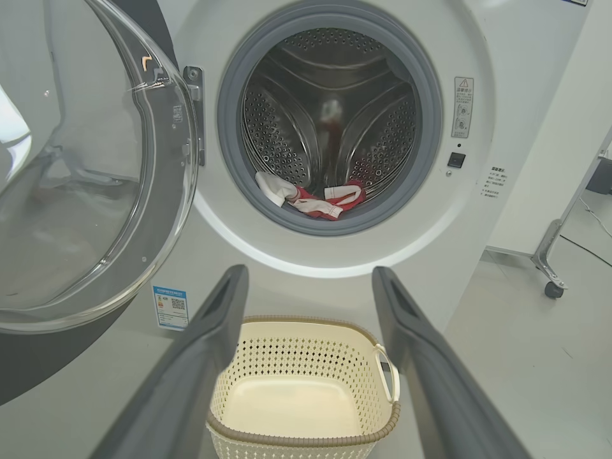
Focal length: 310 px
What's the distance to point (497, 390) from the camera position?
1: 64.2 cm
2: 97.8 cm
1: 64.2 cm
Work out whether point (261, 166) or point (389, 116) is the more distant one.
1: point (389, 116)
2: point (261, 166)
1: point (389, 116)
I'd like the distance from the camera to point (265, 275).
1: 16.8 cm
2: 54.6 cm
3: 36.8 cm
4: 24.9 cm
2: 54.6 cm
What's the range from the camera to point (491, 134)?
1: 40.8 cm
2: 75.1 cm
1: 40.8 cm
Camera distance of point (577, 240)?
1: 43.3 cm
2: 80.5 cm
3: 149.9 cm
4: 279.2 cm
3: 149.9 cm
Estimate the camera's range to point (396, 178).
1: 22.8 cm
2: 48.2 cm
2: 48.2 cm
